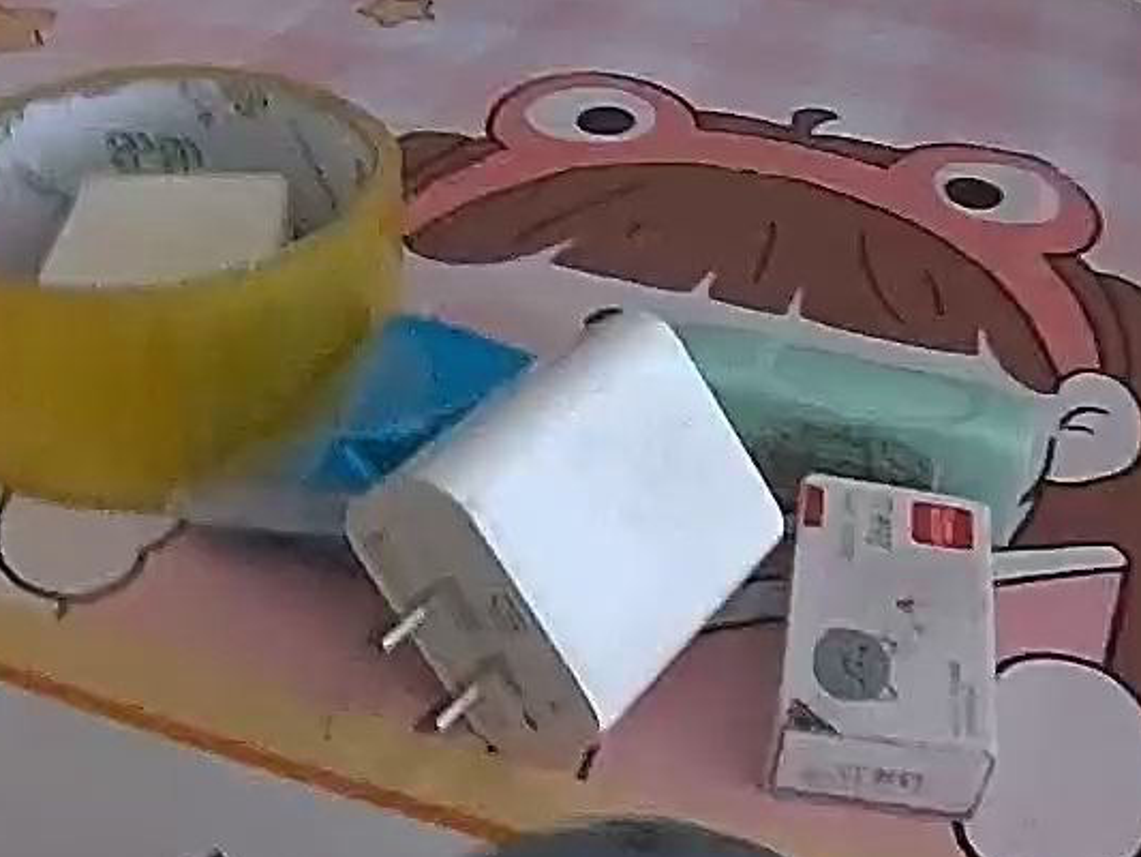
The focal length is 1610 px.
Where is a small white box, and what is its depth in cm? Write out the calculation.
Location: (887, 643)
Edge pixels: (784, 638), (993, 660)
Span in pixels = √((993 − 784)² + (660 − 638)²) = 210 px
Physical span ≈ 3.0 cm
Depth = focal length × physical span ÷ span in pixels = 1610 × 3.0 ÷ 210 = 23.0 cm
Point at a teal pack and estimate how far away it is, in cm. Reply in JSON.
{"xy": [876, 440], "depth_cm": 25.4}
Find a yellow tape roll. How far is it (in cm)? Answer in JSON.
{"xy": [146, 277], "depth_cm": 25.5}
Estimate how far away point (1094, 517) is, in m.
0.274
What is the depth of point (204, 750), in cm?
22.1
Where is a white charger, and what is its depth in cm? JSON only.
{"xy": [557, 534], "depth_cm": 20.9}
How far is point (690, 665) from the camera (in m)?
0.242
